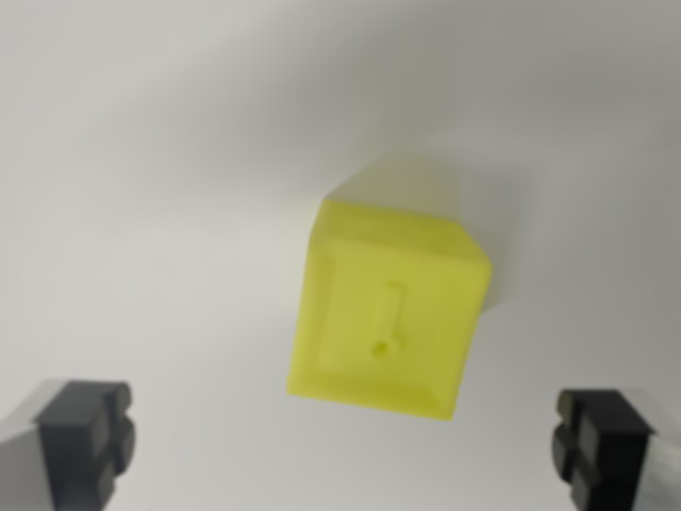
Estimate the distance from the camera to the spot at (168, 411). In mm, please. Format: JSON
Answer:
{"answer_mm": 232}
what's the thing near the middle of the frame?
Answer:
a yellow cube
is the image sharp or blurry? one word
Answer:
Blurry
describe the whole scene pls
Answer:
A single yellow block with a shallow recessed mark on its face sits on a plain white surface. Dark gripper fingers show at the lower left and lower right edges, and soft shadows fall on the surface around the block.
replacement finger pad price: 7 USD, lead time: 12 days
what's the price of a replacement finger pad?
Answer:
7 USD
need distance the yellow cube at pixel (386, 314) to the spot at (468, 421)
In mm, please. Format: JSON
Answer:
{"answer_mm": 98}
